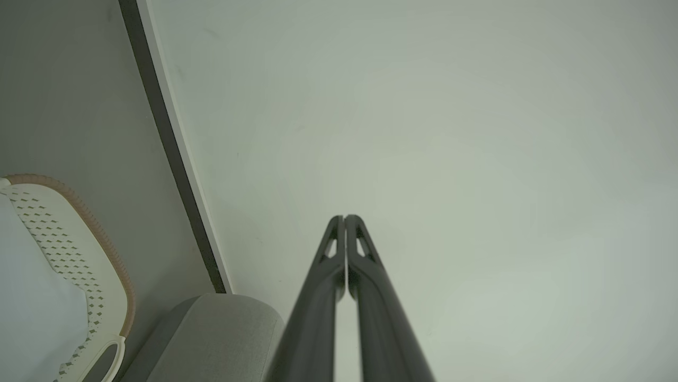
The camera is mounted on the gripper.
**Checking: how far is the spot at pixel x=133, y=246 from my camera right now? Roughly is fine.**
604 mm

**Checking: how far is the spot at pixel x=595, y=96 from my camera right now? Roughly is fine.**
568 mm

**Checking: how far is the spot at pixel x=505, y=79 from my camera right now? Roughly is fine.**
570 mm

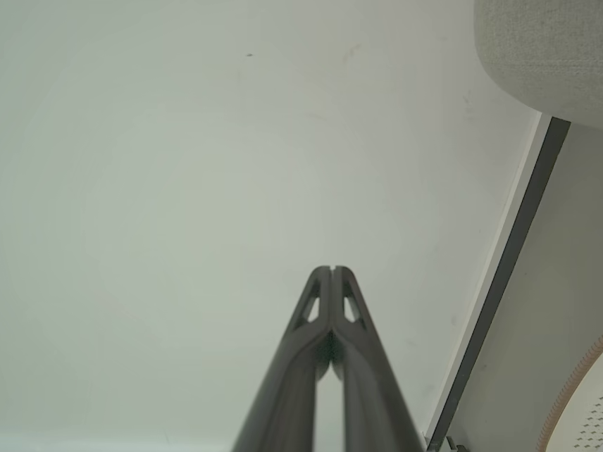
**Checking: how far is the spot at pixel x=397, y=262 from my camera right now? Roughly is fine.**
728 mm

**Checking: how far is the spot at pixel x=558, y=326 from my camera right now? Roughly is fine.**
598 mm

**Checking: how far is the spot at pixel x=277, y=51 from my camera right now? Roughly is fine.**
588 mm

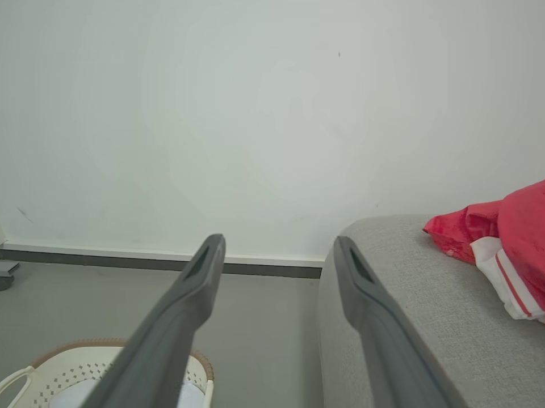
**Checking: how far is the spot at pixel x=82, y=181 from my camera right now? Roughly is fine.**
763 mm

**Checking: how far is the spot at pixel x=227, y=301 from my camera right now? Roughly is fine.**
751 mm

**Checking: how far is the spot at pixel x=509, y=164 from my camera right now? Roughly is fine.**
643 mm

